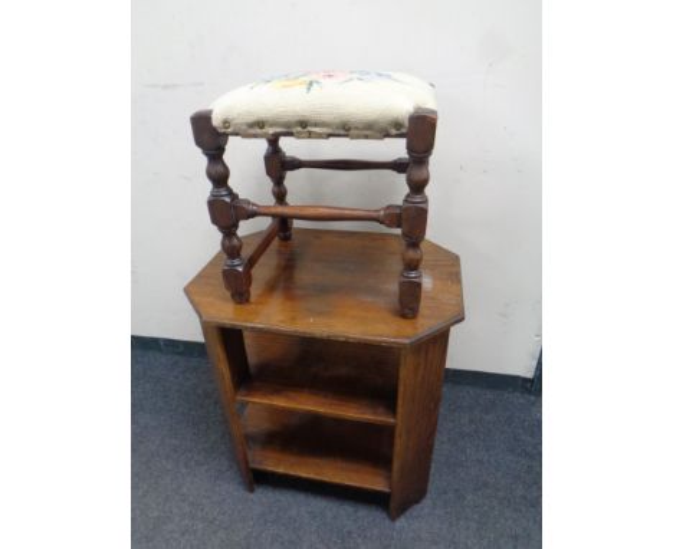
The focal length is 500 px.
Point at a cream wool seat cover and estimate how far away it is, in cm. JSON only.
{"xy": [324, 105], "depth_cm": 87.4}
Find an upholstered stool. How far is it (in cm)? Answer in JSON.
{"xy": [321, 120], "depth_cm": 88.0}
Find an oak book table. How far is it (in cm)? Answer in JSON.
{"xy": [332, 361], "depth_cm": 130.7}
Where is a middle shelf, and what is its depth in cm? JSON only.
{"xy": [322, 377], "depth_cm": 125.0}
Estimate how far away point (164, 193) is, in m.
1.591
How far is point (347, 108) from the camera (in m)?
0.866
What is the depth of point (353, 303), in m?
1.089
